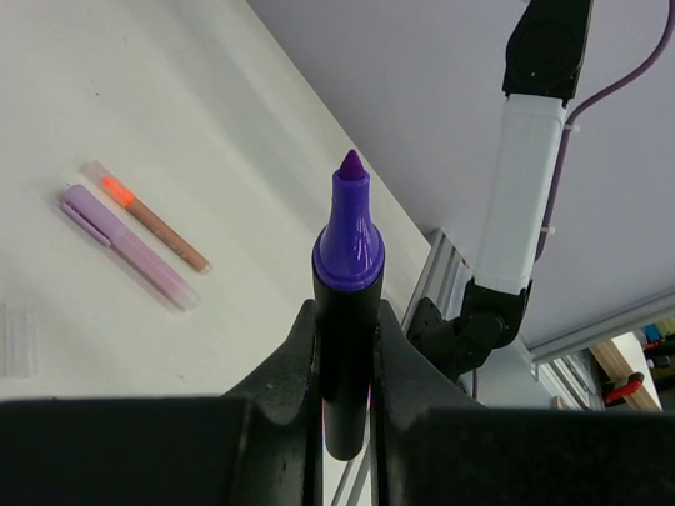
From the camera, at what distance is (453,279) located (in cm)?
77.8

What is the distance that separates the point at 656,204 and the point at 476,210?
26.2cm

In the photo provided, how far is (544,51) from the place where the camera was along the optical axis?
414 mm

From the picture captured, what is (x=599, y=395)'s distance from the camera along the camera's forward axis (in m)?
1.06

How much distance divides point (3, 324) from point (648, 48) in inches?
29.51

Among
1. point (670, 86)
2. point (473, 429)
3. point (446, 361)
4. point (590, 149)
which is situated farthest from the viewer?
point (590, 149)

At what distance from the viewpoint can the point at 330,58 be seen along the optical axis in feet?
2.49

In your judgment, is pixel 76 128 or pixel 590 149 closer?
pixel 76 128

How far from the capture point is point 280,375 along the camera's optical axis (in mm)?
90

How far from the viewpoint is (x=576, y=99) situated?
673 millimetres

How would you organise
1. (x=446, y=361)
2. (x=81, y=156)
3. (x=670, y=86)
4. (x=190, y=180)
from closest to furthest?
(x=81, y=156) → (x=190, y=180) → (x=446, y=361) → (x=670, y=86)

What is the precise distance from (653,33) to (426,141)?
1.078ft

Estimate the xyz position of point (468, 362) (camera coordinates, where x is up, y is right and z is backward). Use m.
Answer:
(-0.120, 0.143, -0.531)

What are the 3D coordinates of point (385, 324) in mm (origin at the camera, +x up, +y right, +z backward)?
(-17, 12, -120)

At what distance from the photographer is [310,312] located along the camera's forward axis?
0.425ft

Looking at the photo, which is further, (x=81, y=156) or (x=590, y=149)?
(x=590, y=149)

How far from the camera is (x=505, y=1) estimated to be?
64.8 centimetres

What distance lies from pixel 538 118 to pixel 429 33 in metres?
0.33

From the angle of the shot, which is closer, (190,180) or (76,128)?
(76,128)

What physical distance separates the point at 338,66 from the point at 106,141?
45.7 cm

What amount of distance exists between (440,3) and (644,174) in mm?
382

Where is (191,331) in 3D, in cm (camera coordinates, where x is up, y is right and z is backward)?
(-5.9, -10.9, -37.2)

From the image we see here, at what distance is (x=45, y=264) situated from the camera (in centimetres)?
31.4
